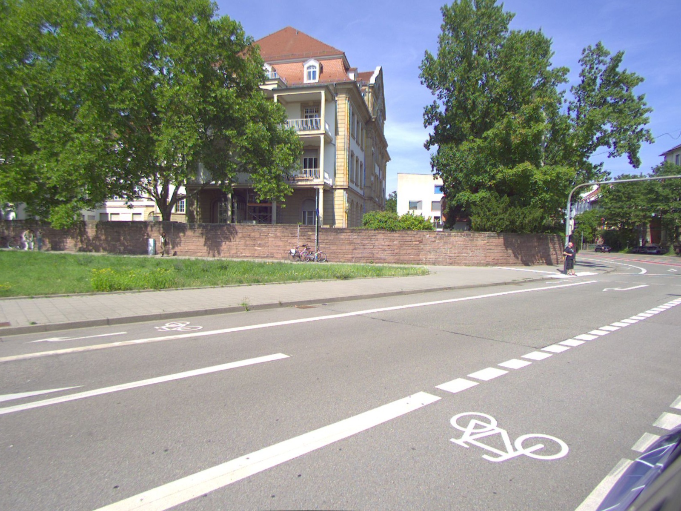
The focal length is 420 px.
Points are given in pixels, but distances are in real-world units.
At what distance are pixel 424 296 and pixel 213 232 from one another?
18.9 meters

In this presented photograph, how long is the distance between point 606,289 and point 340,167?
2671 centimetres

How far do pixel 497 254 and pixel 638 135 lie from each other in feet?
35.4

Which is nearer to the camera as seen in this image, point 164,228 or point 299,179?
point 164,228

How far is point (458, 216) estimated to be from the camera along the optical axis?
6185 centimetres

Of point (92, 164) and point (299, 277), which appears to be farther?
point (92, 164)

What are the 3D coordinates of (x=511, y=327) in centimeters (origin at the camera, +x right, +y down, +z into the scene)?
(323, 131, 831)

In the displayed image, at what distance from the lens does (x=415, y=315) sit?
30.9 ft

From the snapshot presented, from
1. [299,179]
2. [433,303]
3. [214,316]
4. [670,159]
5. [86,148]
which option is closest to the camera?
[214,316]

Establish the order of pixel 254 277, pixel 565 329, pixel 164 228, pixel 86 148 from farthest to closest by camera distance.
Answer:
pixel 164 228
pixel 86 148
pixel 254 277
pixel 565 329

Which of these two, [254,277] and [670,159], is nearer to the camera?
[254,277]

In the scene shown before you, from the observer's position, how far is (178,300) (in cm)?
987

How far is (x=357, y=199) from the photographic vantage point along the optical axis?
45.1 metres

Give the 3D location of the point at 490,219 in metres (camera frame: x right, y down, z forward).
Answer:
(10.37, -2.45, 30.10)

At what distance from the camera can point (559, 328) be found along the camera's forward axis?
822cm

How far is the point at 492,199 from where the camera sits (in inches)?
1180

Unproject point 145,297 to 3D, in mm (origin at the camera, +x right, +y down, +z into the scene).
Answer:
(-4741, 991, 9978)

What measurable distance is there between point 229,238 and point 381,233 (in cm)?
1017

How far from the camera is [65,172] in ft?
80.7

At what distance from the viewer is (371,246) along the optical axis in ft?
90.3

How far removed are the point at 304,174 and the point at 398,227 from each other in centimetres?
1349

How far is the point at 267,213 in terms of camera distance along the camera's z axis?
38818mm

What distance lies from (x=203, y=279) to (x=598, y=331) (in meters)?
10.3
